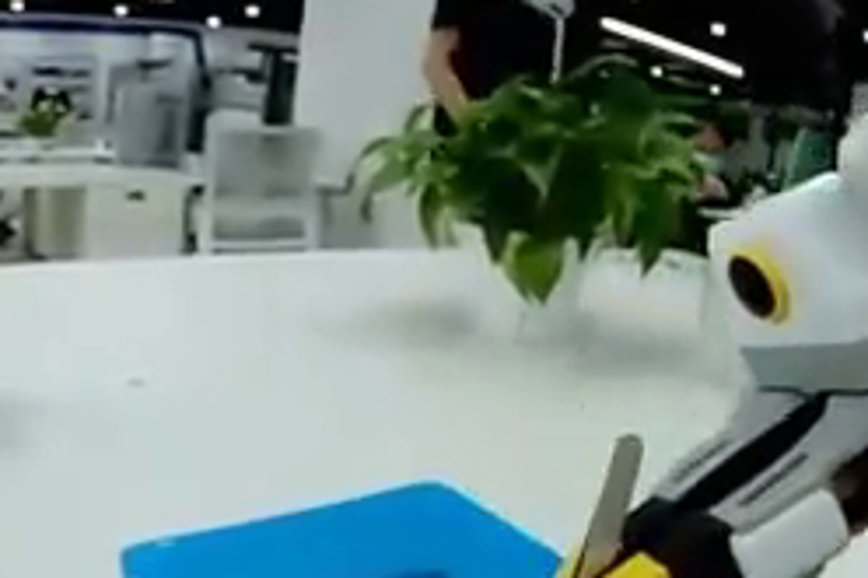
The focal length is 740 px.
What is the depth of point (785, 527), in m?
0.175
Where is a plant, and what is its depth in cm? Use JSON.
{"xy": [558, 169], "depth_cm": 73.4}
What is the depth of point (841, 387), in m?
0.199
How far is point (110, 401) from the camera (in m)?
0.559
